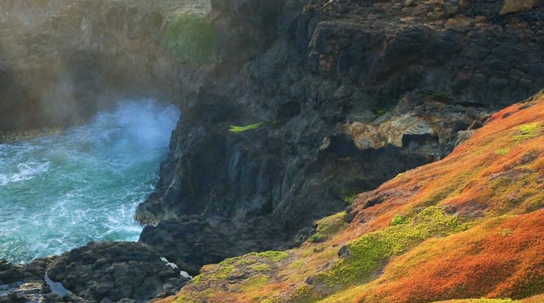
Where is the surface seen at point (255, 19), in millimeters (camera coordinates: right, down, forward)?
(-1592, -12579, 59512)

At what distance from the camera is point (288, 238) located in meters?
45.8

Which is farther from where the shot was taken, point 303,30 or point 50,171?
point 50,171

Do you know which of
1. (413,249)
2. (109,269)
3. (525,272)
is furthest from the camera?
(109,269)

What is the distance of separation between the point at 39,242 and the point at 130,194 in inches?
462

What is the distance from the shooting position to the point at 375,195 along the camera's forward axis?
1558 inches

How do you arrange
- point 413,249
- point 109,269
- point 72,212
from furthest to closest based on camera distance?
point 72,212
point 109,269
point 413,249

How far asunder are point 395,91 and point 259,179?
13837mm

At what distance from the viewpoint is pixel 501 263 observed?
23.6m

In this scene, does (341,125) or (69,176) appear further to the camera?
(69,176)

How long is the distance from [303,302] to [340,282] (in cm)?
200

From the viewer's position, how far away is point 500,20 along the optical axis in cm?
4948

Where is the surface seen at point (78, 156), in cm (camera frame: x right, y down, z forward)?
(-2339, 67, 7562)

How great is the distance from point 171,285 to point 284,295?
12723 millimetres

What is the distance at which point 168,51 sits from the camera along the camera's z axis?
7177cm

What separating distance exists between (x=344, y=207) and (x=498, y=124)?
12054mm

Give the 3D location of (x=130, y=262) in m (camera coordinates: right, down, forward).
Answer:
(-9.92, 7.74, 43.53)

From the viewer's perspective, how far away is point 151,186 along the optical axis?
67.8m

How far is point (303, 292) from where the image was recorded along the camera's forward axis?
29.9 m

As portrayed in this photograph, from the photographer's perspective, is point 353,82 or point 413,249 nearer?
point 413,249

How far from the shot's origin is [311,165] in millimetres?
48873

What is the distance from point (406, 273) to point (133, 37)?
57.2 metres

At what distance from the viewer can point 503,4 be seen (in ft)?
164
